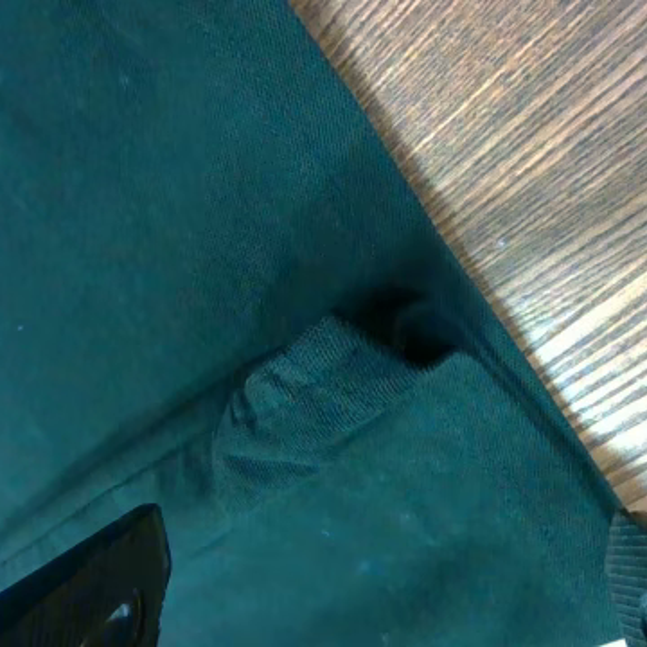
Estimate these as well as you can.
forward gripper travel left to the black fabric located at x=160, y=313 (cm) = 8
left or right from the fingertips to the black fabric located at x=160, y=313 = left
